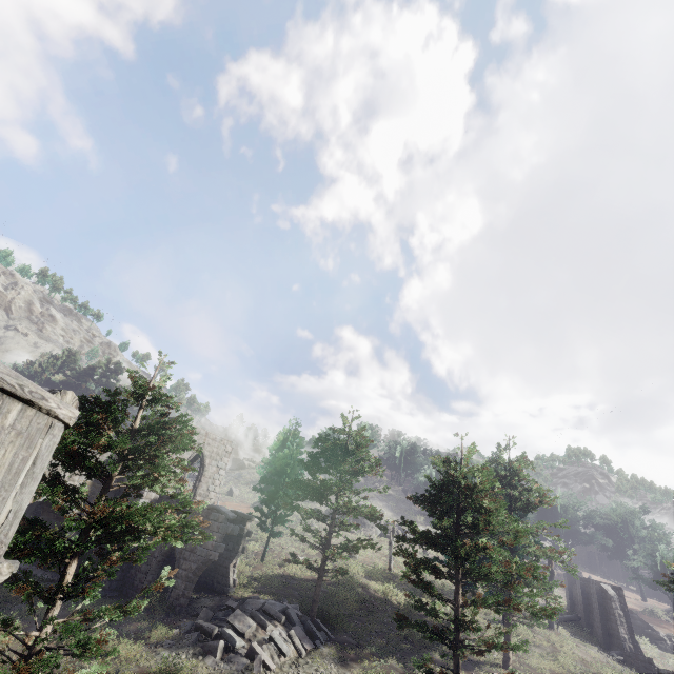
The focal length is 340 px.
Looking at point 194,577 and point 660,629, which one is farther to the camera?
point 660,629

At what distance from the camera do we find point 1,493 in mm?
5809

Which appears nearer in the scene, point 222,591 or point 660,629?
point 222,591

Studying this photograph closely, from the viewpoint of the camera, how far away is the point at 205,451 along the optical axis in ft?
80.3

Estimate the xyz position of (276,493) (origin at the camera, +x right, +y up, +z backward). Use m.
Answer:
(-4.82, -12.46, -26.84)

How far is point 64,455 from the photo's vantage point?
867 cm

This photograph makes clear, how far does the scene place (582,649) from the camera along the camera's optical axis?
2320 cm

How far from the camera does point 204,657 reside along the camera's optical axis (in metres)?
13.6

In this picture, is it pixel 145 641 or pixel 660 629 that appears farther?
pixel 660 629

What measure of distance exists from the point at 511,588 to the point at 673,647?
121 ft

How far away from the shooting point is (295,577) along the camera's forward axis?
955 inches

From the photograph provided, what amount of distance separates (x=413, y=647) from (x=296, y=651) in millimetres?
6862

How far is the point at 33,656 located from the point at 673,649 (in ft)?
160

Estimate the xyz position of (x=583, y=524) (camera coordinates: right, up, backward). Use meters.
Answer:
(40.99, -31.20, -55.94)

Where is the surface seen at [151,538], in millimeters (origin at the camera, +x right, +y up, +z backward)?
(-10893, -11819, -19750)

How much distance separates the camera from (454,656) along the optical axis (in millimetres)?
11398

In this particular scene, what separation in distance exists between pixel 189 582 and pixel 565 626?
101 feet

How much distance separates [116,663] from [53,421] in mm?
12618

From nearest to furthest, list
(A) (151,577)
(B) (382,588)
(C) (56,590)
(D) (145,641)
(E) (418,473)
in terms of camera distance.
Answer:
(C) (56,590)
(D) (145,641)
(A) (151,577)
(B) (382,588)
(E) (418,473)

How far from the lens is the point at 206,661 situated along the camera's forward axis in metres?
13.4

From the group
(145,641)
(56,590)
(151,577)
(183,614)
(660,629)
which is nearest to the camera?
(56,590)

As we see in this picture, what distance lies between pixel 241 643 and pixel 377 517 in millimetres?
8765

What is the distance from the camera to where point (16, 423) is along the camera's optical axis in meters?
6.09
